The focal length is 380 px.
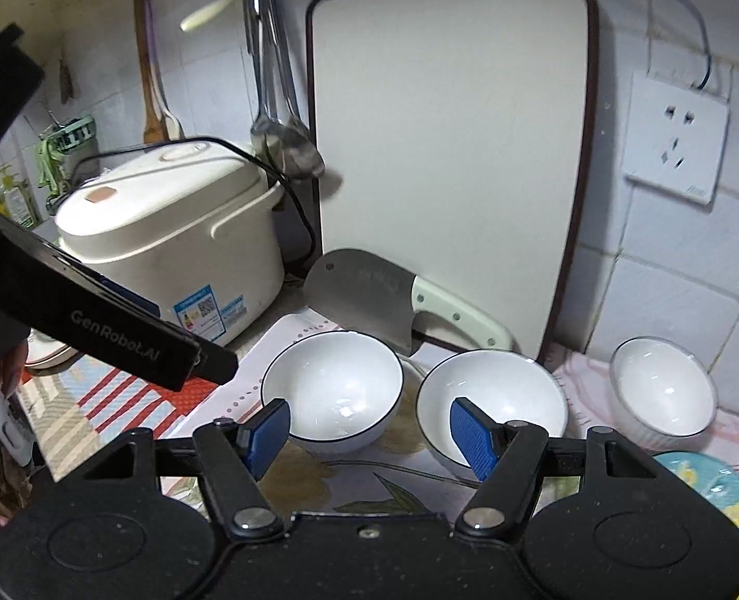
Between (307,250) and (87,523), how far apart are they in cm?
48.9

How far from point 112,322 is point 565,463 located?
14.0 cm

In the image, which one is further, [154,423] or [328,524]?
[154,423]

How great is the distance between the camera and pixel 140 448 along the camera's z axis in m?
0.07

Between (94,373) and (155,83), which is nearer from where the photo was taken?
(94,373)

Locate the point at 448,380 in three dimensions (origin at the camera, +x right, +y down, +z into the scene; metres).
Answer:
(0.066, 0.066, 0.314)

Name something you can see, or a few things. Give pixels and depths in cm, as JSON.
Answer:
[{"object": "wall socket", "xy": [676, 139], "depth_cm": 21.2}]

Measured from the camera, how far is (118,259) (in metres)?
0.29

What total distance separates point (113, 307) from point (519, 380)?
29.4 centimetres

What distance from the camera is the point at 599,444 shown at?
0.08 m

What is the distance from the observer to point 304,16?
33.1cm

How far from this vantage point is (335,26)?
30.7cm

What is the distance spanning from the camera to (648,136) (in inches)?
8.95

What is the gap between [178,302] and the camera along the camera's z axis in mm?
345

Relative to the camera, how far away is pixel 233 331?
1.365 ft

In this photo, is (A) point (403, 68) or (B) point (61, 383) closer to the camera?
(A) point (403, 68)

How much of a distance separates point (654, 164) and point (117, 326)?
1.175 feet

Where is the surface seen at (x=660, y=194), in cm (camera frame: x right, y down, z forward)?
(24.5, -9.2, 25.0)
